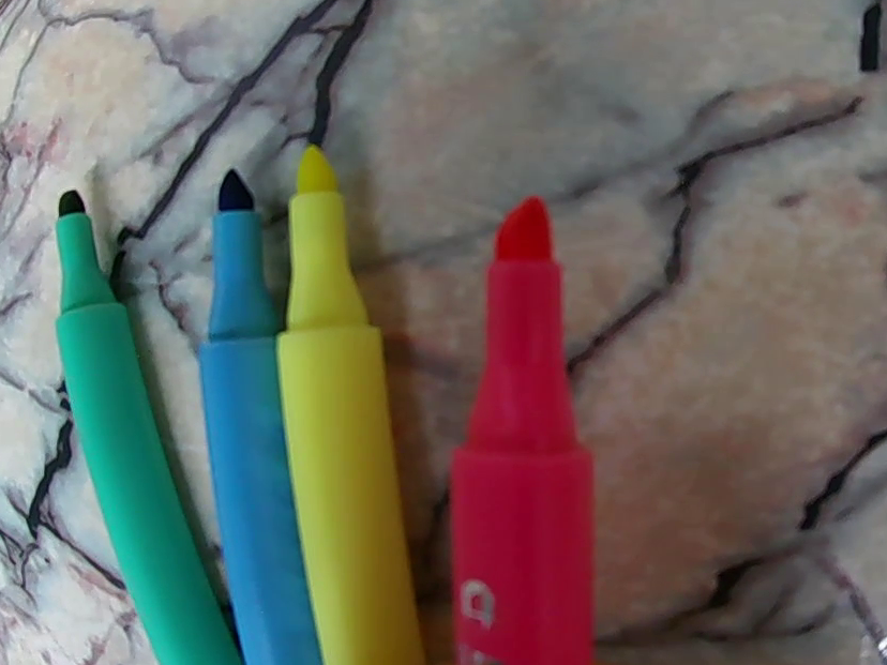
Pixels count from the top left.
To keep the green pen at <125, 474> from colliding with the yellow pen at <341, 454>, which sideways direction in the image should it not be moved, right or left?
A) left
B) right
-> B)
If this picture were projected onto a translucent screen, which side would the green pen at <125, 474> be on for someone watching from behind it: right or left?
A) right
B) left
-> A)
